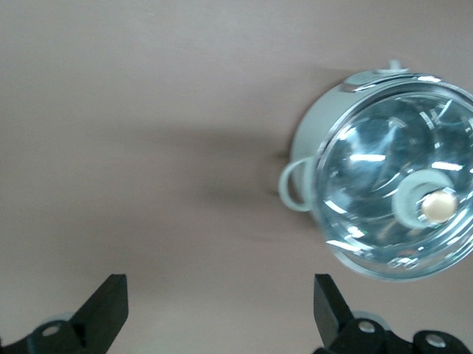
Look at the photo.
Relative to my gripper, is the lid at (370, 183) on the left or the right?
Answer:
Right.
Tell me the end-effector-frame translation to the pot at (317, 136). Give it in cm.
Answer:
Right 10.2 cm / up 7.2 cm / forward 23.2 cm.
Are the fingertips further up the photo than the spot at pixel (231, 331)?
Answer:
Yes.
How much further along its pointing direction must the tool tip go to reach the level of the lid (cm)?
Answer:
31.9 cm.
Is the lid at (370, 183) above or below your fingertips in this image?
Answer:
Above.
